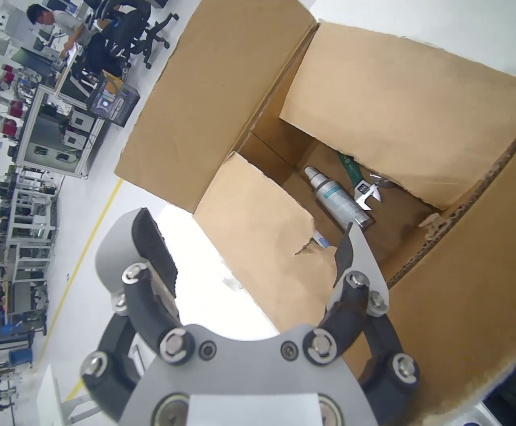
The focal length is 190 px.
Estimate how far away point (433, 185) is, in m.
0.171
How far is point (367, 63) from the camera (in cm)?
19.0
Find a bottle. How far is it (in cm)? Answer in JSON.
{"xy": [336, 197], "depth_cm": 30.7}
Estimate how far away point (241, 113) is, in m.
0.262
